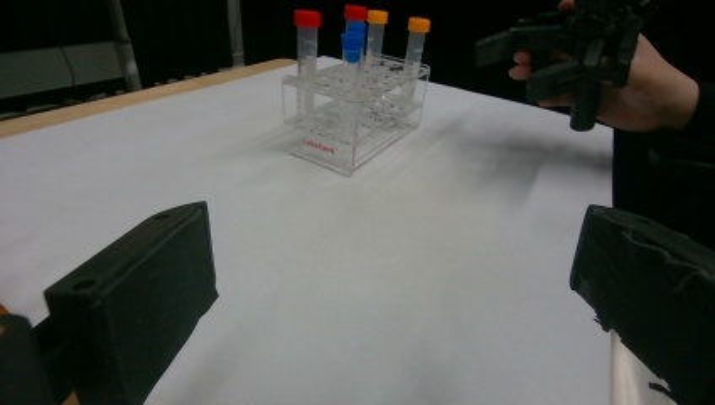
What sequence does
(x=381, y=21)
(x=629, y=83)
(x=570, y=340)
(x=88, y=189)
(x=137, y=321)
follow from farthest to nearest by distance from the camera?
(x=381, y=21)
(x=629, y=83)
(x=88, y=189)
(x=570, y=340)
(x=137, y=321)

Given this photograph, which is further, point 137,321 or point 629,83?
point 629,83

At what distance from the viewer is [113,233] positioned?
0.244 meters

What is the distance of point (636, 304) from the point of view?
7.1 centimetres

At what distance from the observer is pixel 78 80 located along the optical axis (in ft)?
4.945

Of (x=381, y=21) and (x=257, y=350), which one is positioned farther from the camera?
(x=381, y=21)

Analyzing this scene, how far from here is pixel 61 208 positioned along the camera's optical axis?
0.856 ft

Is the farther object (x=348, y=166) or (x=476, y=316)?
(x=348, y=166)

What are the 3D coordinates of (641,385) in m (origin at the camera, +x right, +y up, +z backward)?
(0.142, -0.091, -0.182)

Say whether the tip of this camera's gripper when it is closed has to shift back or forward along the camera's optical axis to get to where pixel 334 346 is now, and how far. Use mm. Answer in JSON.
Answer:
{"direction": "forward", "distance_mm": 76}

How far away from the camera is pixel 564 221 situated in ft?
0.997

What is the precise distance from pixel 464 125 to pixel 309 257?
31.0 cm

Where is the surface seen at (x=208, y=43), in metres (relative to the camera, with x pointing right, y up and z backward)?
(-0.974, 1.046, -2.380)

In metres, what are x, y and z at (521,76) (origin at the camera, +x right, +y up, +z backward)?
(0.172, 0.132, -0.381)

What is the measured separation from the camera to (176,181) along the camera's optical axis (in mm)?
304

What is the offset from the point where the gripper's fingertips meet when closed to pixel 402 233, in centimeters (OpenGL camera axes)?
(2.4, -1.5, -15.9)

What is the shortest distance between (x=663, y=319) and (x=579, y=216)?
0.922ft

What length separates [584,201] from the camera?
1.098ft

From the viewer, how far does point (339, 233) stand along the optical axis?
0.873ft

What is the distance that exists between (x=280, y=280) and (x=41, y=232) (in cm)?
16.5

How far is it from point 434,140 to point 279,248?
0.797 feet

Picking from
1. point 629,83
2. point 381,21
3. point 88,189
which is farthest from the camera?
point 381,21

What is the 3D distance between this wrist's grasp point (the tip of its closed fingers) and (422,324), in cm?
11.4

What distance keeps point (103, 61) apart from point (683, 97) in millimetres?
1907

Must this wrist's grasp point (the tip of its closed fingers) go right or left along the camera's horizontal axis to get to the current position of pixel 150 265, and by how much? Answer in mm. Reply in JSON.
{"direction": "left", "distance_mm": 47}

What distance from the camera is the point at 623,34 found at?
30.5cm

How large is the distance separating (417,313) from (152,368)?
0.166 metres
